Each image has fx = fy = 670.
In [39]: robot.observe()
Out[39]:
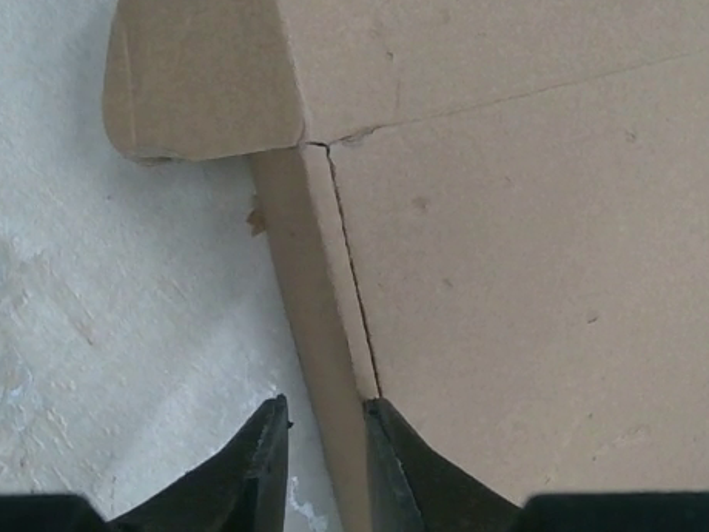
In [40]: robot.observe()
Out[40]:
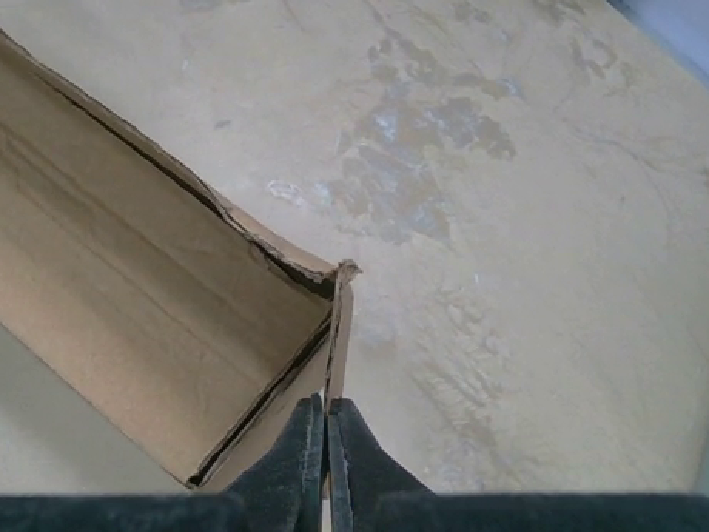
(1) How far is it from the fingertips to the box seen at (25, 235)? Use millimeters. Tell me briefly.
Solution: approx 101 millimeters
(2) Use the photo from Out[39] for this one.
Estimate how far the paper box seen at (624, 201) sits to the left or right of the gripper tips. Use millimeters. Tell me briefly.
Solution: Just about 74 millimeters right.
